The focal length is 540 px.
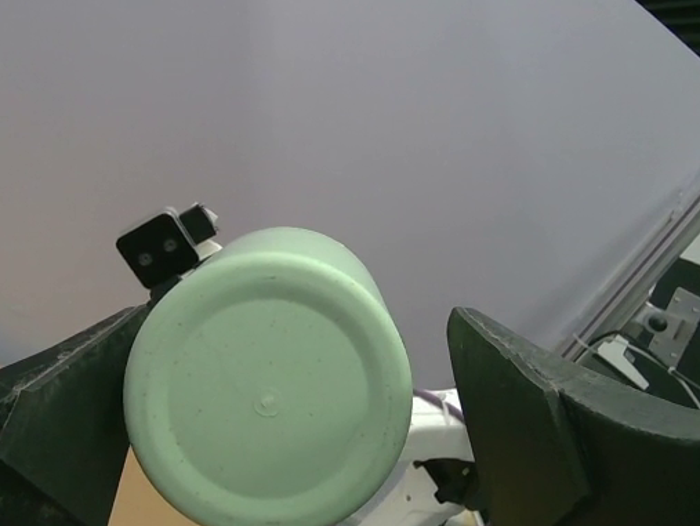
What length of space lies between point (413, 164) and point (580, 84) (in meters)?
0.247

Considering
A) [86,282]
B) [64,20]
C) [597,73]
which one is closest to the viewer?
[64,20]

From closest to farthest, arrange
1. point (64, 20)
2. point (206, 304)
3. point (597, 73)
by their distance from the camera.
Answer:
point (206, 304) → point (64, 20) → point (597, 73)

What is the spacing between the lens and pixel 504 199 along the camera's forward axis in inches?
31.38

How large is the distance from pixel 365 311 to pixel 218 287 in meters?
0.030

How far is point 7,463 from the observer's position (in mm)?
79

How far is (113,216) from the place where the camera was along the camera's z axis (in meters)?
0.769

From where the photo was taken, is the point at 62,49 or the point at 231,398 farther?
the point at 62,49

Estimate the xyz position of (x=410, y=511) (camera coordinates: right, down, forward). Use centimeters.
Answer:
(6.7, 27.6, 60.6)

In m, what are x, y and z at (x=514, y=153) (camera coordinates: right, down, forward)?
(0.231, -0.154, 0.772)

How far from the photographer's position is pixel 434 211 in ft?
2.610

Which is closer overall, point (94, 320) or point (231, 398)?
point (231, 398)

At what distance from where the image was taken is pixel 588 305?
0.874 meters

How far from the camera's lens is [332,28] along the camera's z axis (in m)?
0.687

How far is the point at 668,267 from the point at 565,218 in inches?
7.08

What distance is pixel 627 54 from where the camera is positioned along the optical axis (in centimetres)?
73.2

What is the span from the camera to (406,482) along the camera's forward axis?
0.610m

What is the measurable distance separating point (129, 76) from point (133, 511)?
23.51 inches

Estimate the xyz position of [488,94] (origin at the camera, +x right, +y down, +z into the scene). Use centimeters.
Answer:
(18.6, -22.8, 73.7)

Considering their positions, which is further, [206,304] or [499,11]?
[499,11]

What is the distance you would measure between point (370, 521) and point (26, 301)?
606 mm

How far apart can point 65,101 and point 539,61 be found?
63.9cm

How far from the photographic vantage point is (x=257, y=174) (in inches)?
29.70
